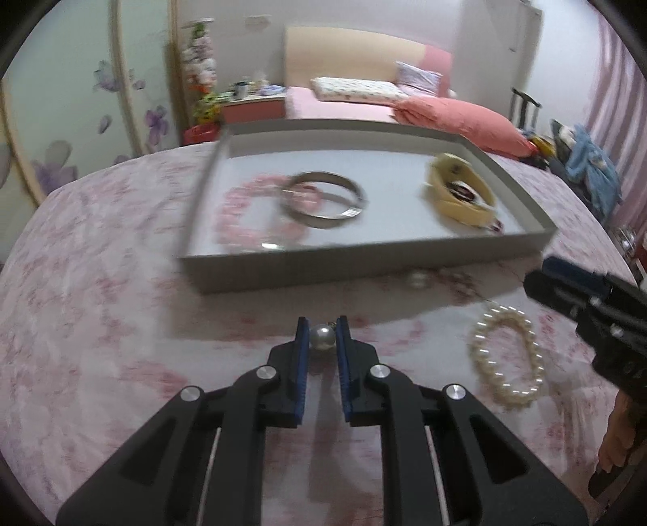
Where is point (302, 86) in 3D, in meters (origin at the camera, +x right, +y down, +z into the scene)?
(-0.164, -1.410, 1.608)

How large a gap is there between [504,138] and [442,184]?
120.8 cm

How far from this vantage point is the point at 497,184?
24.1 cm

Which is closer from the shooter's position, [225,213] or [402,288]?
[402,288]

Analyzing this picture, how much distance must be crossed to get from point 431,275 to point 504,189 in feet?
0.623

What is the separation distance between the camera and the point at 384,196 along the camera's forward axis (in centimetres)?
21.4

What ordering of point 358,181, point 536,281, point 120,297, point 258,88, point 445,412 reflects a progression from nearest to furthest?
point 445,412, point 536,281, point 120,297, point 358,181, point 258,88

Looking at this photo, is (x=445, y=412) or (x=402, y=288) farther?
(x=402, y=288)

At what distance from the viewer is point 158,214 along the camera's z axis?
0.187 metres

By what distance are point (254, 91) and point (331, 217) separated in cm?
186.2

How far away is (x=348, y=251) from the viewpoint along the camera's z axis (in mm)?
128

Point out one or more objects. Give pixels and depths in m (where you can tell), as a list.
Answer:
- floral bedspread (101, 323)
- tray (364, 266): 0.143 m

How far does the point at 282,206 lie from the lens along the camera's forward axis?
0.624 feet

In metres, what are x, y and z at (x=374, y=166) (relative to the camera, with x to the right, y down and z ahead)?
(0.056, -0.106, 0.250)

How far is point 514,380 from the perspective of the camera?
0.110m

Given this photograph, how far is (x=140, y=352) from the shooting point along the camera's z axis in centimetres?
11.1

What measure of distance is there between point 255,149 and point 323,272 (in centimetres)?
19.2

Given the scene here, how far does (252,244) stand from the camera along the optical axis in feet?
0.531
